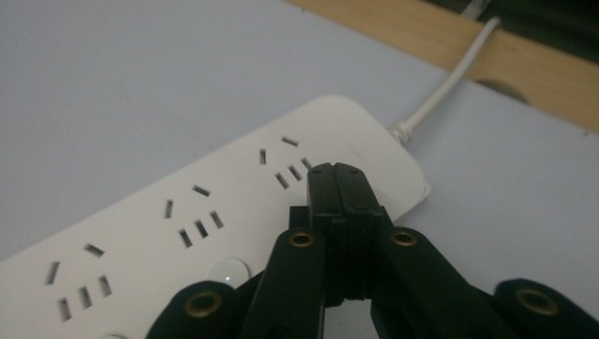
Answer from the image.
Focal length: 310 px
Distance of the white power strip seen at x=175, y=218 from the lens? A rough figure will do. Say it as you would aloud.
Twelve centimetres.

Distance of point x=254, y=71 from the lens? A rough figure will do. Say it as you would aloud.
Twenty centimetres.

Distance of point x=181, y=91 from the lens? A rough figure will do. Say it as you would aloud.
Nineteen centimetres.

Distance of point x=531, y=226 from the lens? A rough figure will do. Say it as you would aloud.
Fifteen centimetres.

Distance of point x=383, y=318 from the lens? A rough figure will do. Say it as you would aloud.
Seven centimetres.

